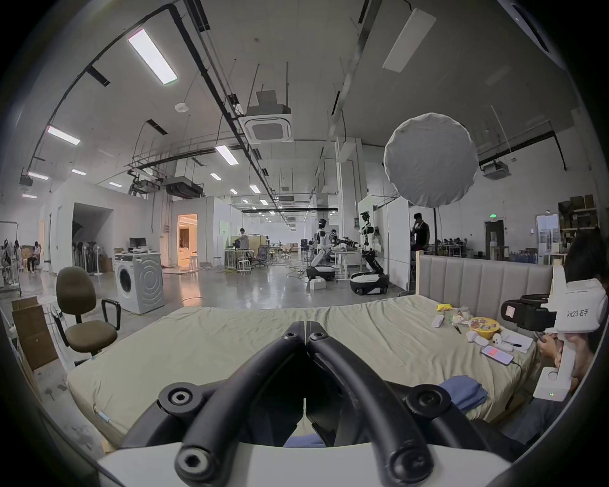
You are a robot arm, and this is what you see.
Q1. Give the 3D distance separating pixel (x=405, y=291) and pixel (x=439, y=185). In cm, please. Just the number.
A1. 222.1

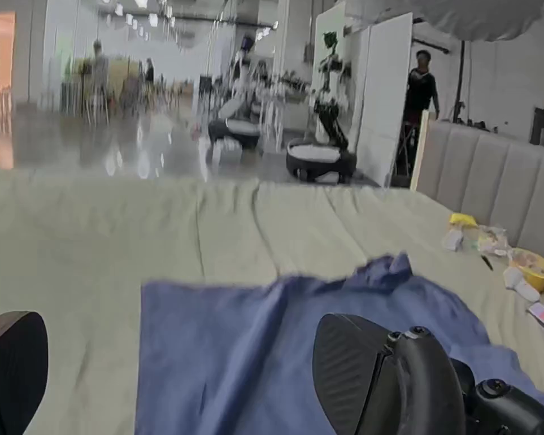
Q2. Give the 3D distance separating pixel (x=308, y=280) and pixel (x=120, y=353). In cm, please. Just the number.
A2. 38.5

